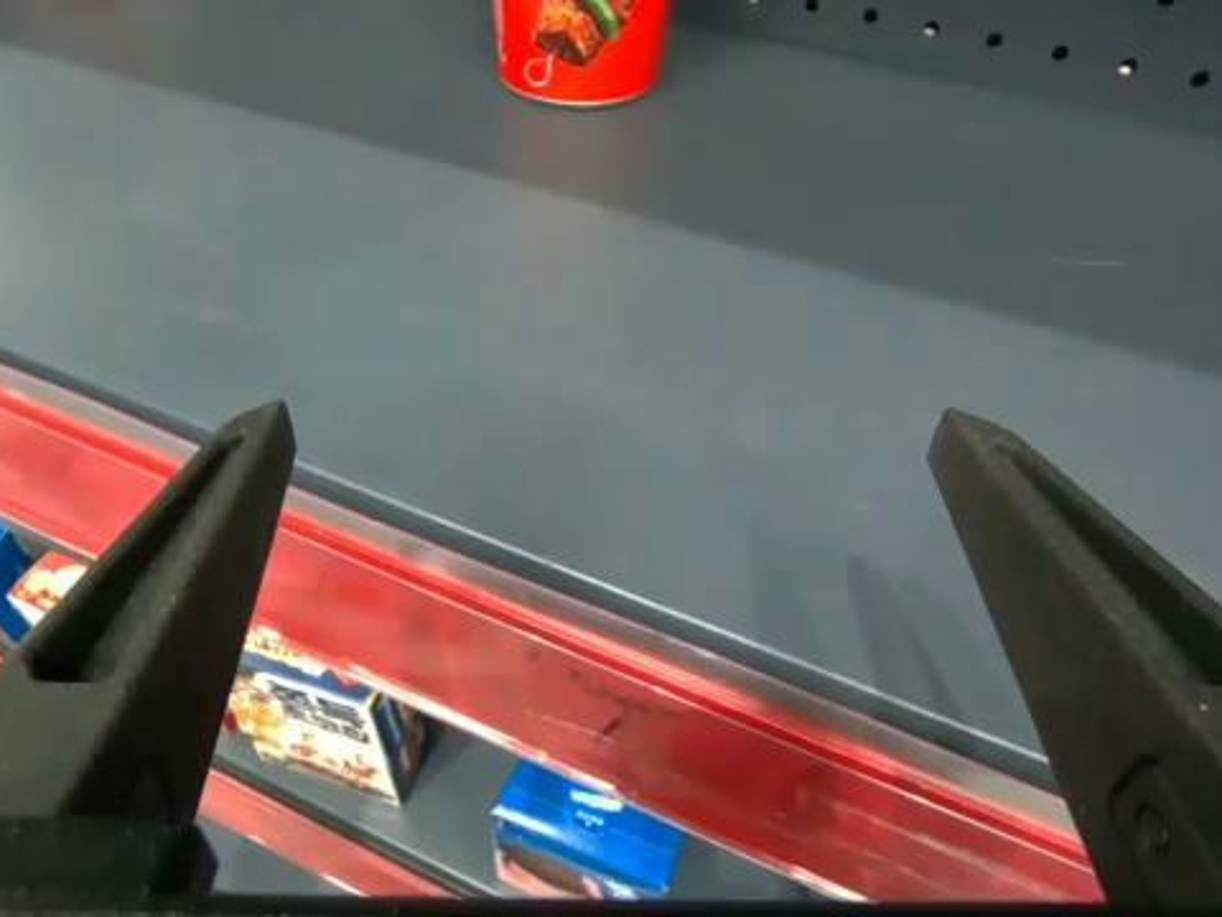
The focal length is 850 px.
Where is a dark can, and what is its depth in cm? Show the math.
Pixel: (576, 47)
Endpoints: (497, 53), (660, 53)
Span in pixels = 660 - 497 = 163 px
Physical span: about 6.1 cm
Distance from the camera = focal length * physical span / span in pixels = 850 * 6.1 / 163 = 31.8 cm
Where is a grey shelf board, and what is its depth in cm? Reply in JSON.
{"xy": [622, 327], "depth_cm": 23.5}
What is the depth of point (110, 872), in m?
0.060
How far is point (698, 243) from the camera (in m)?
0.261
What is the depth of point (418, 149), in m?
0.283
